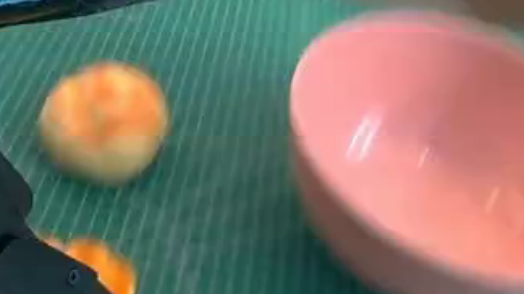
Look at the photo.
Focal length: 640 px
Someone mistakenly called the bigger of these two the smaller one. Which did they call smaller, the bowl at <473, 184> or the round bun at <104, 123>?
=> the bowl
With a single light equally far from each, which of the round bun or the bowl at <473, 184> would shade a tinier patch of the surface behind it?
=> the round bun
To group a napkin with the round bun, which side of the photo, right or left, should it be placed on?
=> left
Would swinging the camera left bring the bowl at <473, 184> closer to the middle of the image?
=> no
